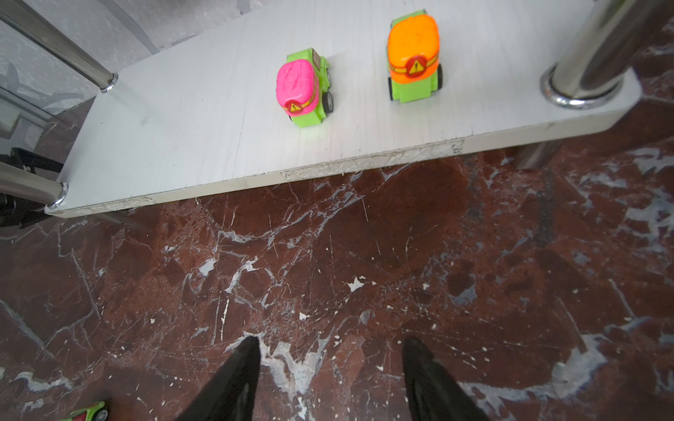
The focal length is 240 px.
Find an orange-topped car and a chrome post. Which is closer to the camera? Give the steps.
Orange-topped car: pixel (413, 47), depth ~ 11.9 cm
Chrome post: pixel (52, 37), depth ~ 27.0 cm
Depths: 11.9 < 27.0
Closer to the camera: orange-topped car
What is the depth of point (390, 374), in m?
0.16
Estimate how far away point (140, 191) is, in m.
0.22
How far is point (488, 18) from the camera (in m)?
0.15
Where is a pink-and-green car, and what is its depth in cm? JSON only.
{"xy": [303, 79], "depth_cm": 14.3}
